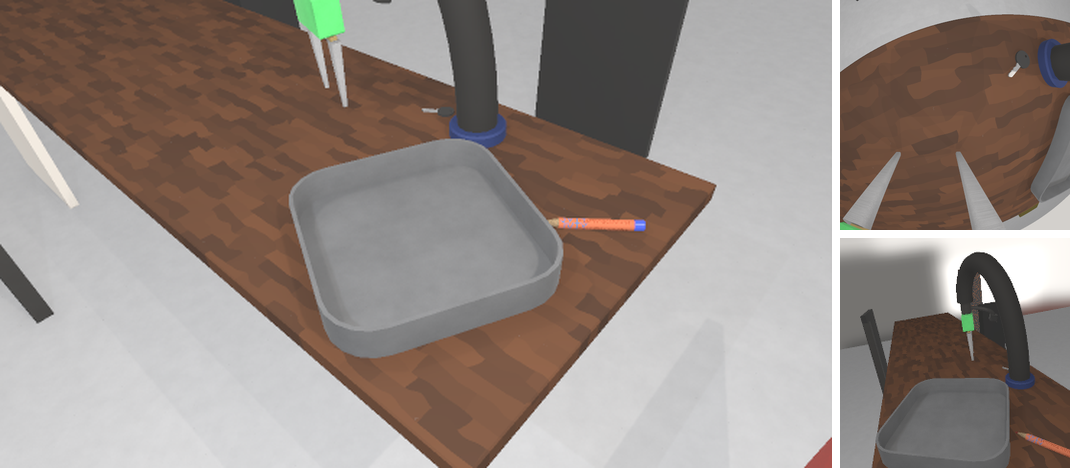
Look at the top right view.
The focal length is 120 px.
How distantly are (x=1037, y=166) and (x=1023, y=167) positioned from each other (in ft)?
0.164

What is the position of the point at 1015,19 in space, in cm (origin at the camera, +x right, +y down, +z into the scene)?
(10.6, -15.5, 14.2)

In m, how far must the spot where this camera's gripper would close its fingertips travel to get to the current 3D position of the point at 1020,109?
0.157

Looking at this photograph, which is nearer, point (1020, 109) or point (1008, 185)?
point (1020, 109)

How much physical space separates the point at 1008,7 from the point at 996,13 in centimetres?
22.6

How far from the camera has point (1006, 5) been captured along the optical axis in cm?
89.3

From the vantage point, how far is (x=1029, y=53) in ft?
0.523

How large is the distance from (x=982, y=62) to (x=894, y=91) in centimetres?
12.4

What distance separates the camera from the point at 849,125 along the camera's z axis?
0.143 m

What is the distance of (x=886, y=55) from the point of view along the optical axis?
131 mm

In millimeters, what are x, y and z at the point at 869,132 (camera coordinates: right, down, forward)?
(-127, 28, 151)

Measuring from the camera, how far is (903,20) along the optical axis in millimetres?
812

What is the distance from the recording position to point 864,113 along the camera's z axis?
0.143 meters

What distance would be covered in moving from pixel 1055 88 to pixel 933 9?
3.891 ft

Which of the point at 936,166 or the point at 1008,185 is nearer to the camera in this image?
the point at 936,166

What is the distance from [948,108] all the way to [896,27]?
1143 mm

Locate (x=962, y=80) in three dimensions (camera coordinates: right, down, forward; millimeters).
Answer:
(10, -45, 155)

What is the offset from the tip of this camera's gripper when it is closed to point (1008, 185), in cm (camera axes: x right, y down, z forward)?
(15.8, 9.6, 5.7)

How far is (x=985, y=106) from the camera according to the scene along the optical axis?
0.168 meters

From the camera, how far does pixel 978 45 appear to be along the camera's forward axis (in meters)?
0.146

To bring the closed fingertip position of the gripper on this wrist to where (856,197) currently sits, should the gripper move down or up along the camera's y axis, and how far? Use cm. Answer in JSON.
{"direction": "down", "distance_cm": 14.9}

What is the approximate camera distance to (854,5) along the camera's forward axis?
2.026ft

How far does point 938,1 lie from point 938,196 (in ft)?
4.547
